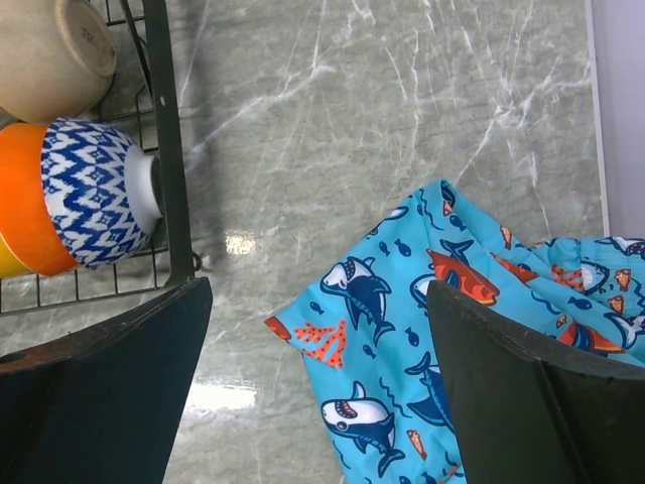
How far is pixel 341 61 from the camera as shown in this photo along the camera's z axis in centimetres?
37.4

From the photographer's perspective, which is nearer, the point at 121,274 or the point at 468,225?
the point at 468,225

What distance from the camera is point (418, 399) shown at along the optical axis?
0.33 metres

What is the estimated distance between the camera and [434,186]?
13.14 inches

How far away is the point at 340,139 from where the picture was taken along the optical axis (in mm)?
368

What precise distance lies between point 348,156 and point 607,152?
235mm

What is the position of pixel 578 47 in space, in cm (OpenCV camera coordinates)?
(23.1, -17.8, 36.4)

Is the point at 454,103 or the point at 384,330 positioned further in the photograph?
the point at 454,103

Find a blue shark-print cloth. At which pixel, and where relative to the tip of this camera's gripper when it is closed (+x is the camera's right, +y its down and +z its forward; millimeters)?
[399,292], offset (66, 28, 196)

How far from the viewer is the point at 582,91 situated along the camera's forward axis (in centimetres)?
36.1

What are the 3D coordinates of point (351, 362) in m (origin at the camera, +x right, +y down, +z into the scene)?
(0.016, 0.095, 0.308)

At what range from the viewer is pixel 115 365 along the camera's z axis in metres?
0.09

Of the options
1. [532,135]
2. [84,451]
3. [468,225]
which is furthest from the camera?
[532,135]

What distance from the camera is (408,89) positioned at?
1.211 ft

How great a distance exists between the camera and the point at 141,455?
97mm

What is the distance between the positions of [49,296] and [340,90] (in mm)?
335

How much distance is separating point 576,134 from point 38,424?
16.56 inches

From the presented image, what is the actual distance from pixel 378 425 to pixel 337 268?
13.0 centimetres
